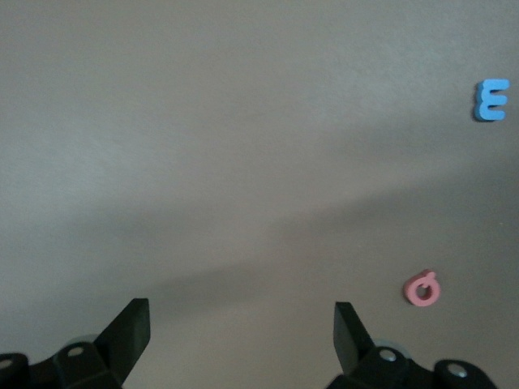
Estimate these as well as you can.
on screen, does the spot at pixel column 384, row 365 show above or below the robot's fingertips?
below
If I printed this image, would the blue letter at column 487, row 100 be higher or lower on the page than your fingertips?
higher
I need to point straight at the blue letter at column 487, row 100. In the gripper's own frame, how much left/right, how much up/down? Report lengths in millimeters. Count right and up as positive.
[223, 142]
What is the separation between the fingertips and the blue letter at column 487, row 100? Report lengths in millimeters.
301
